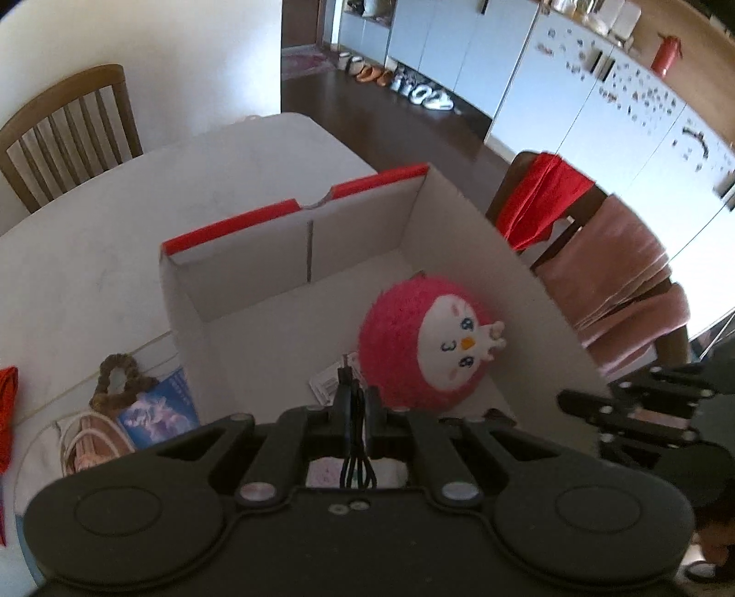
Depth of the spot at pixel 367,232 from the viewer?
Somewhere near 0.253 metres.
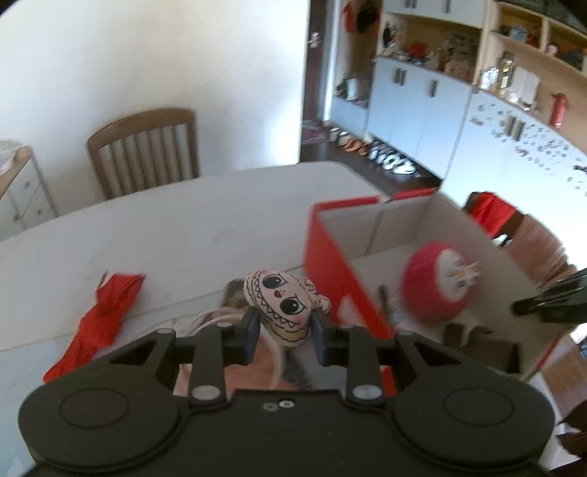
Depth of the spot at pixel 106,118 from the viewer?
Somewhere near 0.729 metres.
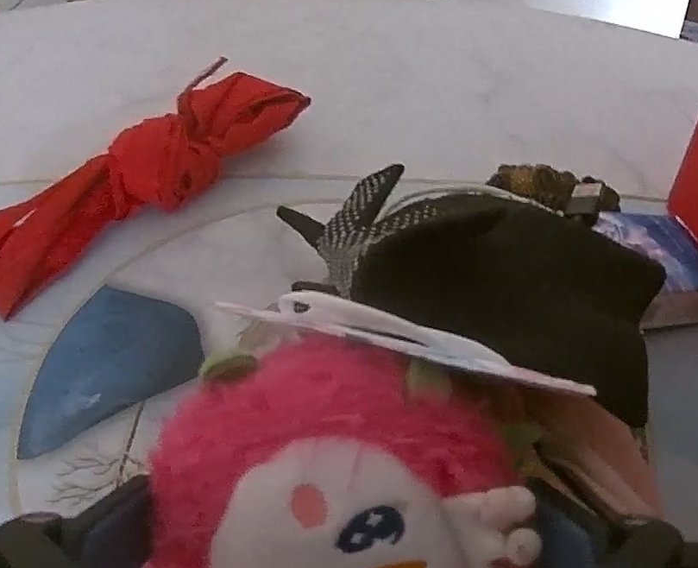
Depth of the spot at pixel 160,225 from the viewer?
Somewhere near 0.278 metres.
